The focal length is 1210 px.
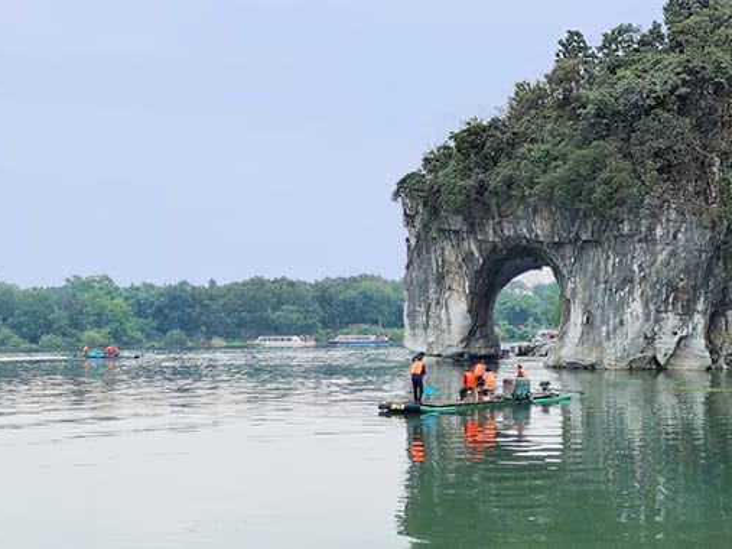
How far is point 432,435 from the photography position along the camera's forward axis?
25997mm

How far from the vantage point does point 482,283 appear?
6457cm

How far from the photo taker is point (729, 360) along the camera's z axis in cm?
4870

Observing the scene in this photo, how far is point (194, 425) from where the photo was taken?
29.8 meters

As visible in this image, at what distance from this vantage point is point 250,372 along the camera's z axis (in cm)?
5804

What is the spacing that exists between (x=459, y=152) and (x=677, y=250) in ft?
45.1

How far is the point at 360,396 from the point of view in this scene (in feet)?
126

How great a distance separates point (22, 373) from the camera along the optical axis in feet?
197

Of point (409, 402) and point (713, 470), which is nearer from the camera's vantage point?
point (713, 470)

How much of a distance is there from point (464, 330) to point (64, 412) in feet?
108

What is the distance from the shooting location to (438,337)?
66089 millimetres

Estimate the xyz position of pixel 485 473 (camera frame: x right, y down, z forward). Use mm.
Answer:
(2018, 3342, 20285)

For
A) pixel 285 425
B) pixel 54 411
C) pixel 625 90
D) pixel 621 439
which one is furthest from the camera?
pixel 625 90

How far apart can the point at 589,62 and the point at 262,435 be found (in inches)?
1500

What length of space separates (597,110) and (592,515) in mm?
37105

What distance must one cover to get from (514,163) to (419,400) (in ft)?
89.6

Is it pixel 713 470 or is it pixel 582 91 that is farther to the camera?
pixel 582 91

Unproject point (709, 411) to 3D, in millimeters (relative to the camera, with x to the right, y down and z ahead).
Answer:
(8710, 3460, 30352)

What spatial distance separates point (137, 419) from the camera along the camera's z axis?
31714 millimetres

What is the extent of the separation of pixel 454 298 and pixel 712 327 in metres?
17.2

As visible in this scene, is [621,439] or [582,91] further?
[582,91]

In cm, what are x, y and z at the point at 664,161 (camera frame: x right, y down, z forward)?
(1259, -477, 5049)

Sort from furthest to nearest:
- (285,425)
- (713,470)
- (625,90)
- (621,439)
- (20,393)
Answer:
1. (625,90)
2. (20,393)
3. (285,425)
4. (621,439)
5. (713,470)
